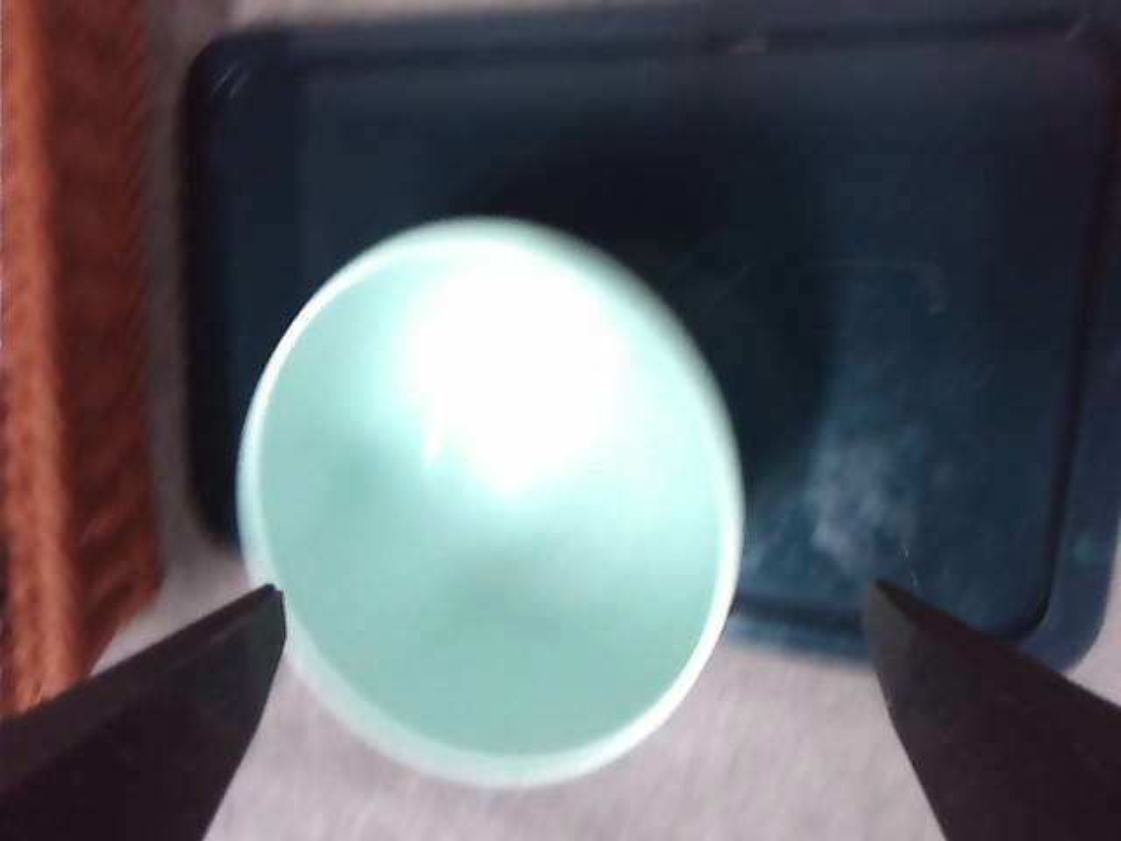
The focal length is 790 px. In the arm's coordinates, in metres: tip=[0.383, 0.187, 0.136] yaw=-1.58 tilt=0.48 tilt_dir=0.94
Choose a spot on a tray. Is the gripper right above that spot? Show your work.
Tray: pixel (911, 351)
Where the gripper would land: (719, 496)
Gap right in the picture ≈ 0.046 m
Gap up in the picture ≈ 0.040 m
Picture right, in the arm's axes = (cos(yaw), sin(yaw)) = (cos(-1.58), sin(-1.58)) = (-0.009, -1.000)
Picture up, in the arm's axes = (-sin(yaw), cos(yaw)) = (1.000, -0.009)
Move = gap right × picture right + gap up × picture up = 0.046 × (-0.009, -1.000) + 0.040 × (1.000, -0.009) = (0.040, -0.046) m
New position = tip + move = (0.383, 0.187) + (0.040, -0.046) = (0.423, 0.141) m
Length of the move = √(0.040² + (-0.046)²) = 0.061 m
Lined up (within 0.02 m)? 0.061 ≥ 0.02, so no
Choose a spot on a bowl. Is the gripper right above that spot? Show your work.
Bowl: pixel (493, 508)
Where the gripper would land: (719, 496)
Gap right in the picture ≈ -0.067 m
Gap up in the picture ≈ -0.010 m
Picture right, in the arm's axes = (cos(yaw), sin(yaw)) = (cos(-1.58), sin(-1.58)) = (-0.009, -1.000)
Picture up, in the arm's axes = (-sin(yaw), cos(yaw)) = (1.000, -0.009)
Move = gap right × picture right + gap up × picture up = -0.067 × (-0.009, -1.000) + (-0.010) × (1.000, -0.009) = (-0.009, 0.067) m
New position = tip + move = (0.383, 0.187) + (-0.009, 0.067) = (0.374, 0.254) m
Length of the move = √((-0.009)² + 0.067²) = 0.068 m
Lined up (within 0.02 m)? 0.068 ≥ 0.02, so no
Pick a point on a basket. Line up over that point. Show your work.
Basket: pixel (70, 351)
Where the gripper would land: (719, 496)
Gap right in the picture ≈ -0.168 m
Gap up in the picture ≈ 0.036 m
Picture right, in the arm's axes = (cos(yaw), sin(yaw)) = (cos(-1.58), sin(-1.58)) = (-0.009, -1.000)
Picture up, in the arm's axes = (-sin(yaw), cos(yaw)) = (1.000, -0.009)
Move = gap right × picture right + gap up × picture up = -0.168 × (-0.009, -1.000) + 0.036 × (1.000, -0.009) = (0.038, 0.168) m
New position = tip + move = (0.383, 0.187) + (0.038, 0.168) = (0.421, 0.355) m
Length of the move = √(0.038² + 0.168²) = 0.172 m
Lined up already (within 0.02 m)? 0.172 ≥ 0.02, so no
